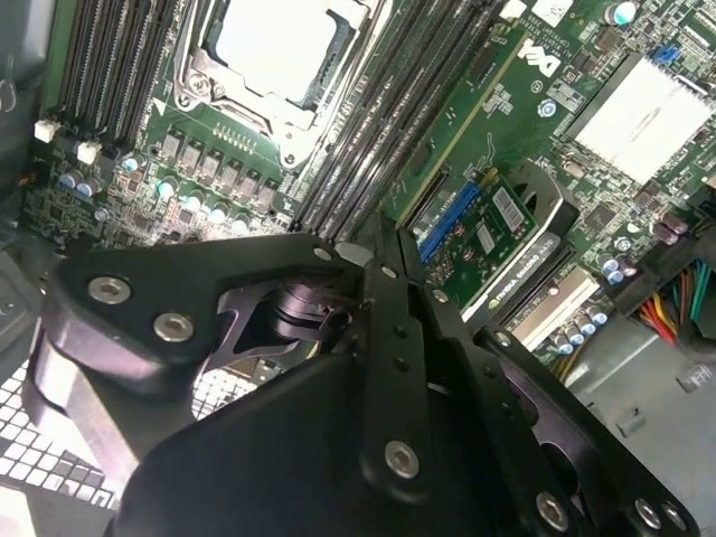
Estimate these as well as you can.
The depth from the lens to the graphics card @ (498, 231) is 18 centimeters.
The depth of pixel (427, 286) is 14 centimeters.
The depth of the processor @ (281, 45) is 19 centimeters.
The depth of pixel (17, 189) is 23 centimeters.
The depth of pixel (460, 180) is 22 centimeters.
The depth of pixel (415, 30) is 19 centimeters.
